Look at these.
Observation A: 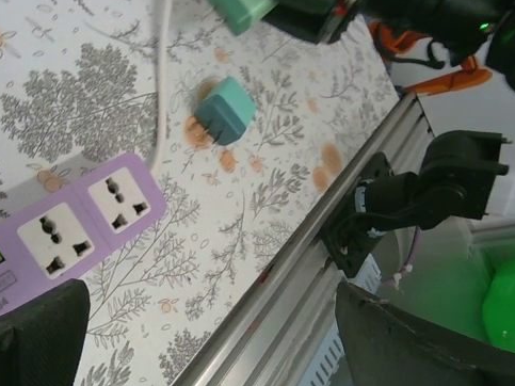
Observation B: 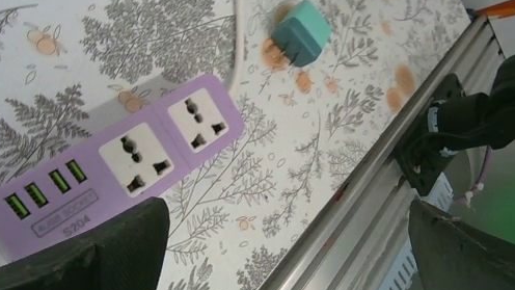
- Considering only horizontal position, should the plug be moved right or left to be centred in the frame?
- right
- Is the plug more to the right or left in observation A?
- left
